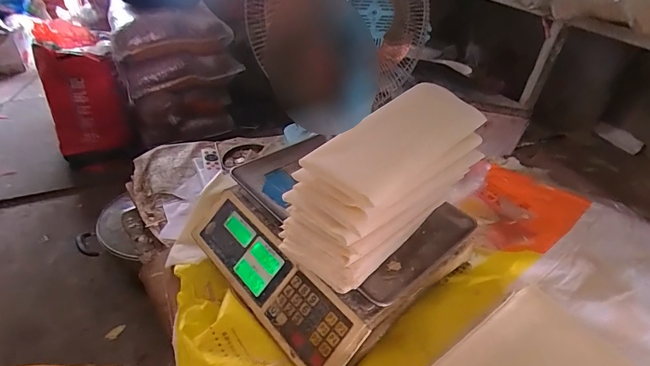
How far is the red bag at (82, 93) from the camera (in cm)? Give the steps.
Edges: (37, 44), (69, 157)
True span ≈ 46.0 cm
Span in the image = √((69 - 37)² + (157 - 44)²) = 117 px
Focal length ≈ 370 px
Depth = focal length · true span / span in the image = 370 · 46.0 / 117 = 145.5 cm
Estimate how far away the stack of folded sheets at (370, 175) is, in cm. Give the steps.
Edges: (456, 96), (292, 260)
True span ≈ 30.5 cm
Span in the image = √((456 - 292)² + (260 - 96)²) = 232 px
Depth = focal length · true span / span in the image = 370 · 30.5 / 232 = 48.6 cm
